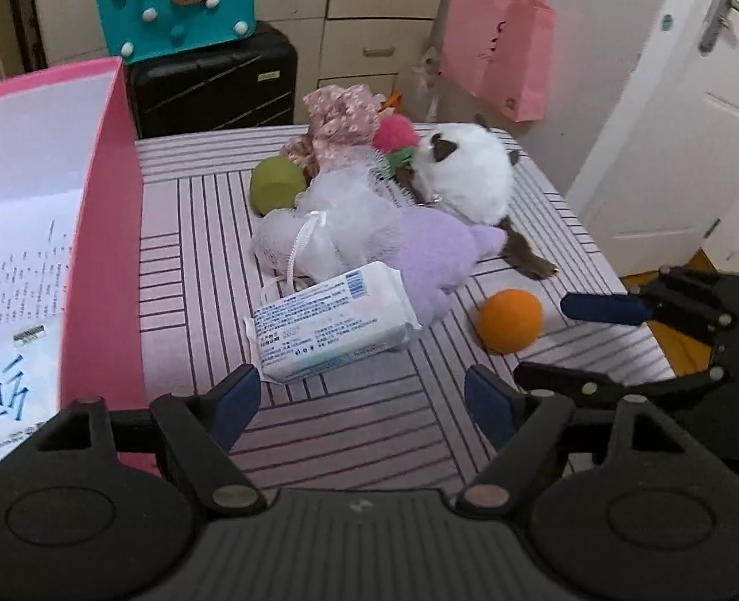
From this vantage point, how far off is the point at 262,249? 24.8 centimetres
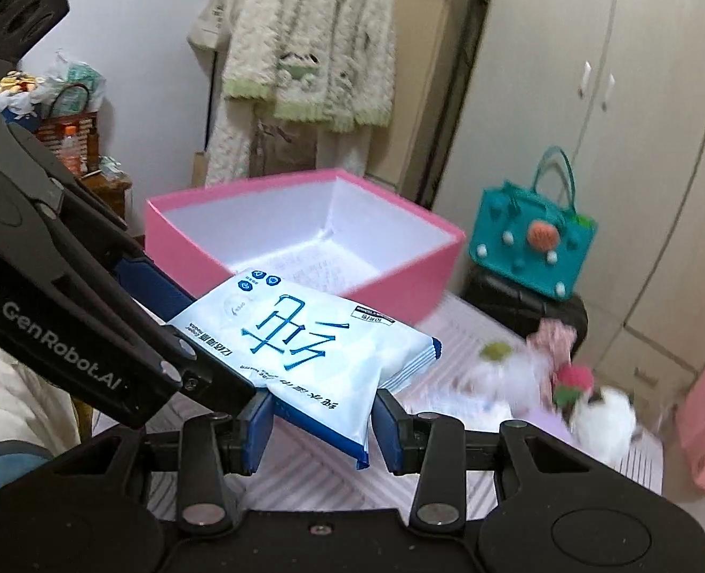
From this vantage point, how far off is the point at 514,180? 102.0 centimetres
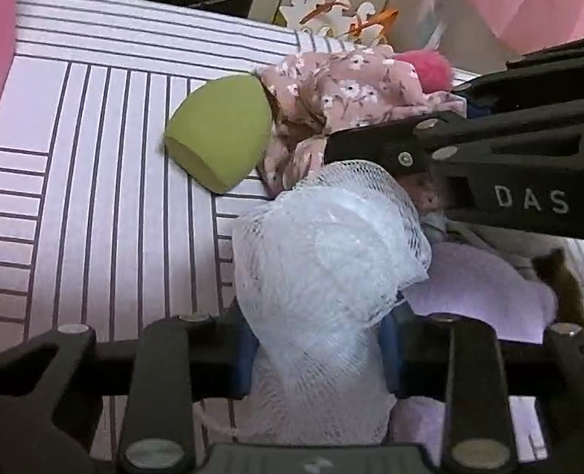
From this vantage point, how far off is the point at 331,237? 11.9 centimetres
